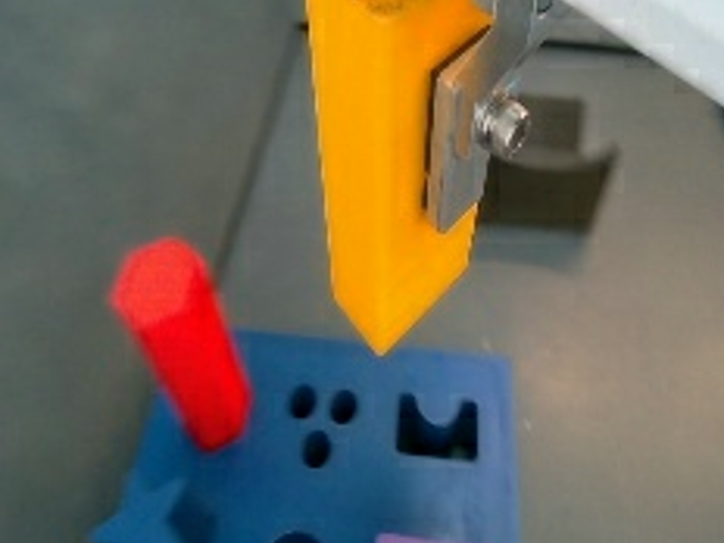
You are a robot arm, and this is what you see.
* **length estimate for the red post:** 0.106 metres
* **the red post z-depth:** 0.227 metres
